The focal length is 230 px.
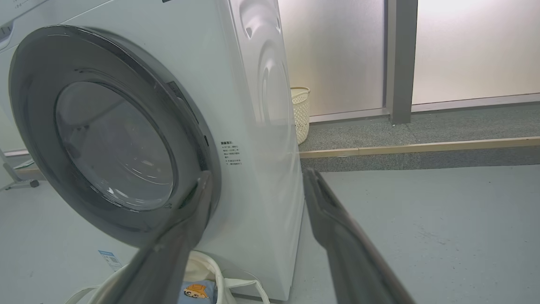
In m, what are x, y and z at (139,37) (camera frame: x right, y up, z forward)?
(-0.204, 0.179, 0.344)

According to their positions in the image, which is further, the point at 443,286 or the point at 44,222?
the point at 44,222

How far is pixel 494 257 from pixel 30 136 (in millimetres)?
1172

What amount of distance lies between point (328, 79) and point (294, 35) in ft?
0.949

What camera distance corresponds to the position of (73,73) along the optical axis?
0.401 metres

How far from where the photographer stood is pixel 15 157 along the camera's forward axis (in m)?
1.734

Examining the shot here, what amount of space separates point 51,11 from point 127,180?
0.381 metres

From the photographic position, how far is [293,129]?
28.84 inches

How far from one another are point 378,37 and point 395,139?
1.632ft

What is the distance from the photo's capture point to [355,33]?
44.21 inches

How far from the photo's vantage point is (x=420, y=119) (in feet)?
3.857

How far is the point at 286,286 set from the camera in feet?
1.937

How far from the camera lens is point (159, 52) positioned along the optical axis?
1.147ft

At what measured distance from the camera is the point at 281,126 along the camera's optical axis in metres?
0.593

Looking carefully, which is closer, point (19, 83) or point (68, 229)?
point (19, 83)

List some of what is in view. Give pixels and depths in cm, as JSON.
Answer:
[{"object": "small cream lattice bin", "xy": [301, 114], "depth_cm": 107.5}, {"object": "light blue bear-print clothes", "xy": [195, 293], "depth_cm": 47.8}, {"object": "cream basket", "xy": [202, 268], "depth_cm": 54.8}, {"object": "white washing machine", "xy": [240, 70], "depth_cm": 36.5}]

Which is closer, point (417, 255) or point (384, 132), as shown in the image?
point (417, 255)

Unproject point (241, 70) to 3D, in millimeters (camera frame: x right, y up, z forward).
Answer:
(-47, 130, 365)
